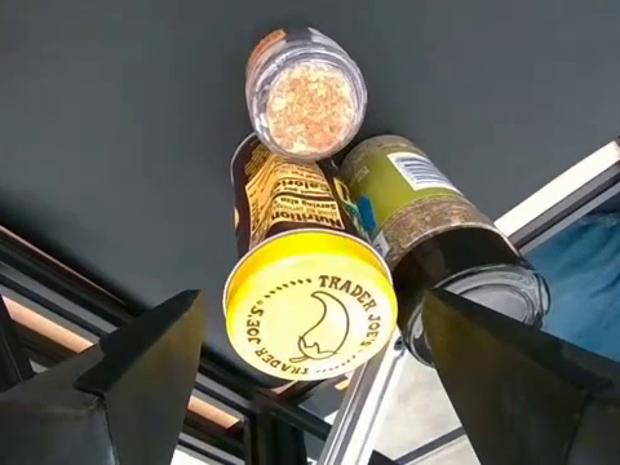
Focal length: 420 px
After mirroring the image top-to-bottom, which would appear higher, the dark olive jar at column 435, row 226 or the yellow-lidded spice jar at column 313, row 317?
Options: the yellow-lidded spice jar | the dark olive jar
the yellow-lidded spice jar
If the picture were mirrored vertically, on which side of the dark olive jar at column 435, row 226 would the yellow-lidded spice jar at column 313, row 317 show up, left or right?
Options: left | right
left
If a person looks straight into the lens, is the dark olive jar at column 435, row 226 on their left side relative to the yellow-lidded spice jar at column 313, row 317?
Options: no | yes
yes
